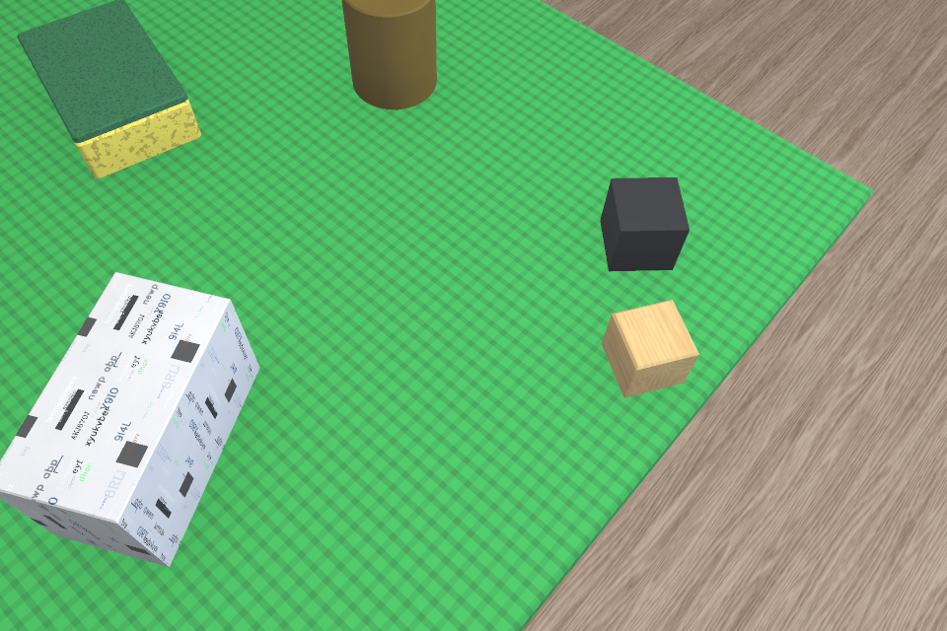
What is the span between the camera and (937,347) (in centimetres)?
135.6

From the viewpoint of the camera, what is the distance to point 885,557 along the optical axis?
45.74 inches

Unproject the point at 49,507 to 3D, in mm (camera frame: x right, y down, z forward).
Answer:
(-179, 81, 332)

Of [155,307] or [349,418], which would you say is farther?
[349,418]

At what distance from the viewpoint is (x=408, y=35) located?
1.658ft

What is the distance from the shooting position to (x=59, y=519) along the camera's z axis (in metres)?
0.35

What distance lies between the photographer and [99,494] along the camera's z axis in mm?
330

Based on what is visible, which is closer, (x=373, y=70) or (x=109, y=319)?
(x=109, y=319)

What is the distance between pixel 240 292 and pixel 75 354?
0.12 metres

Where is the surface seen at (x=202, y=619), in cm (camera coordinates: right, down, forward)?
(-12.9, 14.5, 37.4)

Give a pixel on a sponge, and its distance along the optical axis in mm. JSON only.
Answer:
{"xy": [110, 87], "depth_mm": 505}

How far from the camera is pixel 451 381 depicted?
44.4 centimetres

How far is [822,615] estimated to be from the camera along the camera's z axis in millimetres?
1116

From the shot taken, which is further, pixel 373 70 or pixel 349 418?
pixel 373 70

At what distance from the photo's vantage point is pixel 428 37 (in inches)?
20.48

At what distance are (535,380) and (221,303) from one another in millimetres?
176

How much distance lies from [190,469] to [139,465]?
48mm

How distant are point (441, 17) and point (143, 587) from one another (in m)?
0.45

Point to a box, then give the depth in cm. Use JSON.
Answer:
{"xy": [132, 420], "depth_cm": 34.8}
